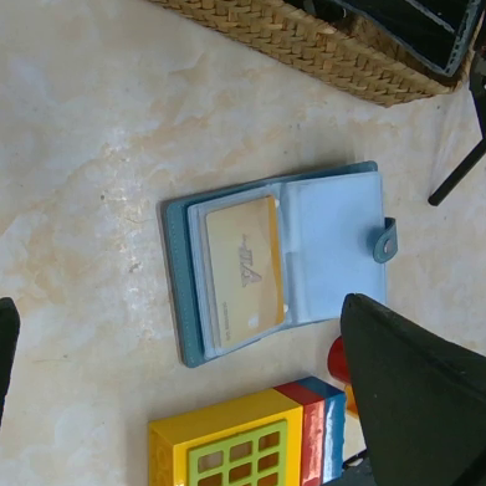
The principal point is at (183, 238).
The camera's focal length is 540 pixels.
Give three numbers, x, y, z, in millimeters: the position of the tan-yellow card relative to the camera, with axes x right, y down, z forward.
[37, 12, 329]

